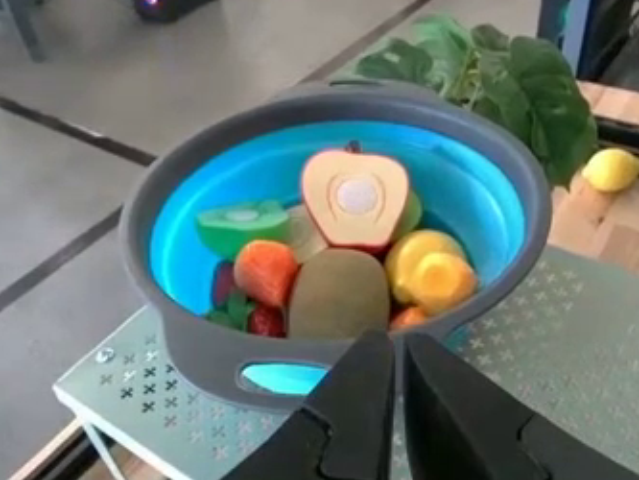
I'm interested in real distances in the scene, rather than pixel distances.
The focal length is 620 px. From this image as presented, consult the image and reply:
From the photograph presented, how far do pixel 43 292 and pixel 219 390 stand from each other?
1.86m

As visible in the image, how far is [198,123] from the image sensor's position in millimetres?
2634

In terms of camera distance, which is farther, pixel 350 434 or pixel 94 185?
pixel 94 185

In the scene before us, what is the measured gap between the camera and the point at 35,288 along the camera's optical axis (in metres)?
1.91

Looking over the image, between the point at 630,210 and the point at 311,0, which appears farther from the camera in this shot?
the point at 311,0

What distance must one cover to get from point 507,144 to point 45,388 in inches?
61.98

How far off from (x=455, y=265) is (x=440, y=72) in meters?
0.19

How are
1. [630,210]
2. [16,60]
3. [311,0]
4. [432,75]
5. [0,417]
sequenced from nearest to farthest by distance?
1. [432,75]
2. [630,210]
3. [0,417]
4. [16,60]
5. [311,0]

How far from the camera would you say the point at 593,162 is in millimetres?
639

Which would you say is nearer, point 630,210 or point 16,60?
point 630,210

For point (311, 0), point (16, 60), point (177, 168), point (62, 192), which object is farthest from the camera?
point (311, 0)

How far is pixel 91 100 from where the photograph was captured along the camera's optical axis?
9.402 feet

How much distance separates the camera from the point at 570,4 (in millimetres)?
1633

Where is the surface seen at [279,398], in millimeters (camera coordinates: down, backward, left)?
(53, -209, 13)

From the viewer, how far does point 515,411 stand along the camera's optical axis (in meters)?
0.07

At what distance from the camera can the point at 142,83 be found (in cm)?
296.5

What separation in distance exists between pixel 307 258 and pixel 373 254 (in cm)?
3.3

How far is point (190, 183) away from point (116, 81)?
2902 millimetres

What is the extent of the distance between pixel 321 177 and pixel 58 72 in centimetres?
318.8

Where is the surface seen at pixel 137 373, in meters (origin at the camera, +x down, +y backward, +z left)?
(0.070, -0.324, 0.095)

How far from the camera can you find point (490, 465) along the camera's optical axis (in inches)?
2.42

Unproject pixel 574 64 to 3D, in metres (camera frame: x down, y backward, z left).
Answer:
(-0.487, -1.717, -0.709)

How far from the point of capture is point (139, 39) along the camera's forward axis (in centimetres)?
337.9
